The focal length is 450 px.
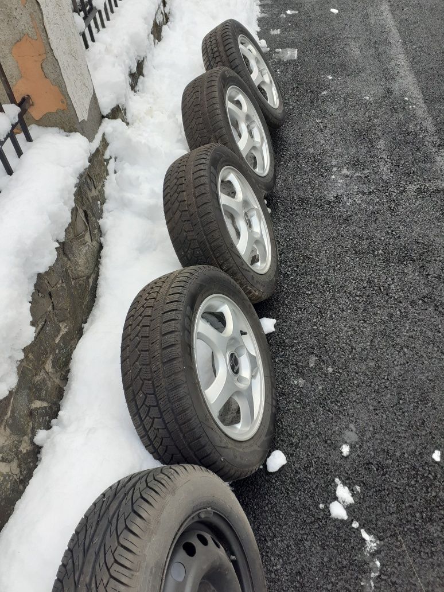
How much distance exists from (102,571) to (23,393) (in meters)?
0.91

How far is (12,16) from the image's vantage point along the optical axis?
236 centimetres

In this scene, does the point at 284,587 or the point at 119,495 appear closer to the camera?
the point at 119,495

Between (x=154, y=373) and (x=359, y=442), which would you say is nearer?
(x=154, y=373)

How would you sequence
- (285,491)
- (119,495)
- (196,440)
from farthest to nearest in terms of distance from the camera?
1. (285,491)
2. (196,440)
3. (119,495)

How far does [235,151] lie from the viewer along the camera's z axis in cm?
339

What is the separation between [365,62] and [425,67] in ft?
2.17

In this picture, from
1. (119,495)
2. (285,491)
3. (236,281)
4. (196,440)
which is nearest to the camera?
(119,495)

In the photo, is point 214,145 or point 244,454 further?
point 214,145

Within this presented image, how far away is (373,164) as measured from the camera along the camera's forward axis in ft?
13.1

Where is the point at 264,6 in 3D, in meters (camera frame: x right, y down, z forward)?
(0.62, -4.18, 6.48)

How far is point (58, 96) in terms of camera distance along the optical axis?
2.62 metres

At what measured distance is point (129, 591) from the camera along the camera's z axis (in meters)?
1.31

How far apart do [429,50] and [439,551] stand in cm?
539

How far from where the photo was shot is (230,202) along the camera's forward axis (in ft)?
9.43

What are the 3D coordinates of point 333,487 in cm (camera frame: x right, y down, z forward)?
(55, 96, 225)

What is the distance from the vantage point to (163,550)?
4.68 feet

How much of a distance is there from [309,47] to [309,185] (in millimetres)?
2753

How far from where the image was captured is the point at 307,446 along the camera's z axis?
2400mm

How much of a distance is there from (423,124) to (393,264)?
6.40 feet

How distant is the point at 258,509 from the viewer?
2213 millimetres

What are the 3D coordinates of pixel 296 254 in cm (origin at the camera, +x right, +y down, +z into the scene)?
(56, -31, 336)

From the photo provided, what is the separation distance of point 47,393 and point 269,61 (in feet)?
16.0
